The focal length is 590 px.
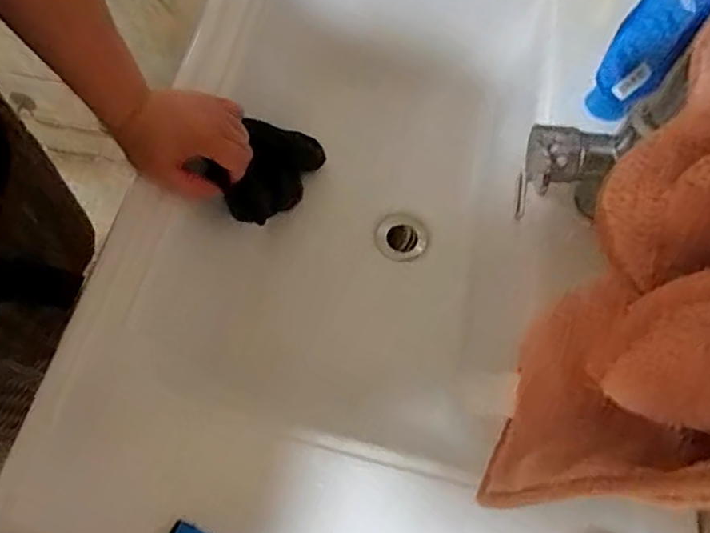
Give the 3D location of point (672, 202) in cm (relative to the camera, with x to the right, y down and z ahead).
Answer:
(11.3, -2.4, 23.0)

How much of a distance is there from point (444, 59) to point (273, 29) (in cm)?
21.1

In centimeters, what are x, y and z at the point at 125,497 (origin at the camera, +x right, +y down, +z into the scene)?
(-16.6, 16.6, 41.3)

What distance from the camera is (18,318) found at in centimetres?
45.1

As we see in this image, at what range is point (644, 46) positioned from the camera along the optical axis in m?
0.53

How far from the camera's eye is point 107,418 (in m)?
0.44

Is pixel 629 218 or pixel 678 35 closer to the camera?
pixel 629 218

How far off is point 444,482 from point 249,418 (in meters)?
0.15

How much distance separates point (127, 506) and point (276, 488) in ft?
0.35

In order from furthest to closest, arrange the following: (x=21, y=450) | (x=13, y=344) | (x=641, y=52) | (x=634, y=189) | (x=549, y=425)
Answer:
(x=641, y=52)
(x=13, y=344)
(x=21, y=450)
(x=549, y=425)
(x=634, y=189)

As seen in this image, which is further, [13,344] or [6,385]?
[6,385]

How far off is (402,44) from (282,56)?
14.7cm

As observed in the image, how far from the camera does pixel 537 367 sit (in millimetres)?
389

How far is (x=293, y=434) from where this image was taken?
0.45 metres

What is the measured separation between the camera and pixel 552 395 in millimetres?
370

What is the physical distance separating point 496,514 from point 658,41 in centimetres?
39.9

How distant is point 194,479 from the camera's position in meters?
0.43

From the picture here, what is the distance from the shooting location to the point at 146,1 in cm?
95.4

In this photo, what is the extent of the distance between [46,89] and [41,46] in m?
0.96

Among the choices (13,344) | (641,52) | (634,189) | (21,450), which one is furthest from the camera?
(641,52)

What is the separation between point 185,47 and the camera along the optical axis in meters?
1.01

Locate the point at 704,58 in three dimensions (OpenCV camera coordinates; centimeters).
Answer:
(19.7, -12.0, 36.6)

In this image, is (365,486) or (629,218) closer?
(629,218)
